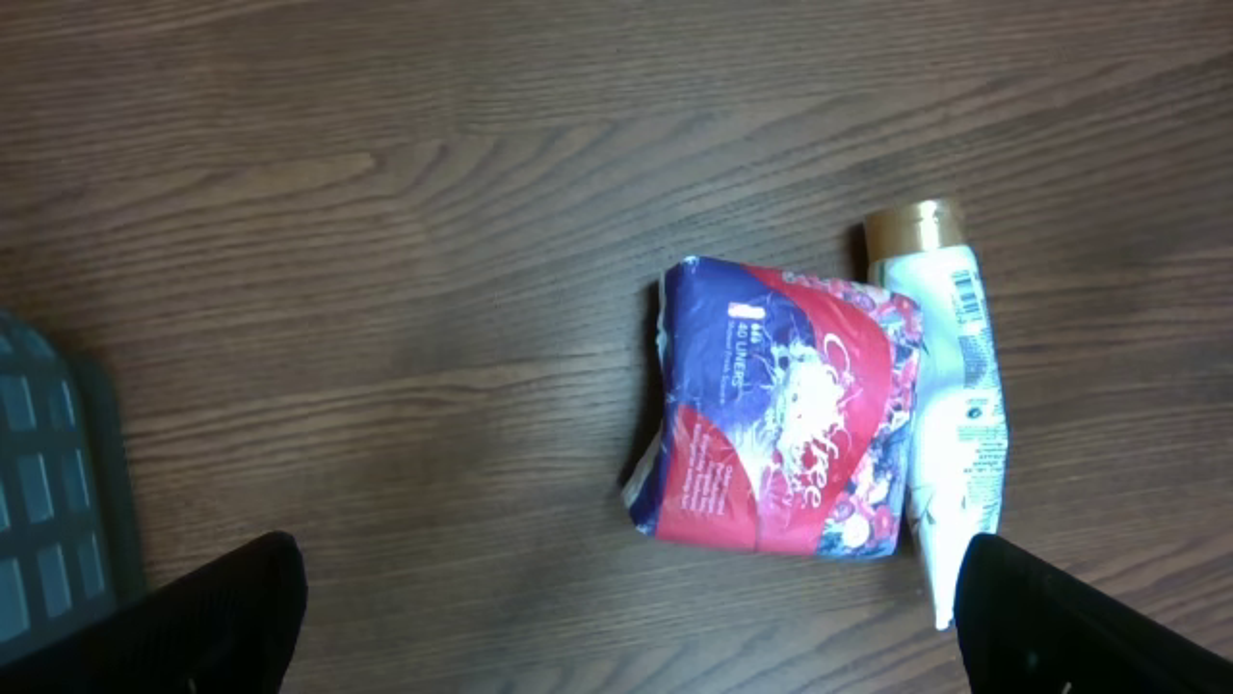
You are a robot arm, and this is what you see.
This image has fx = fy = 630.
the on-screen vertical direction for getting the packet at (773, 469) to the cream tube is up
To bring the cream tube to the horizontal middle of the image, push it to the left.
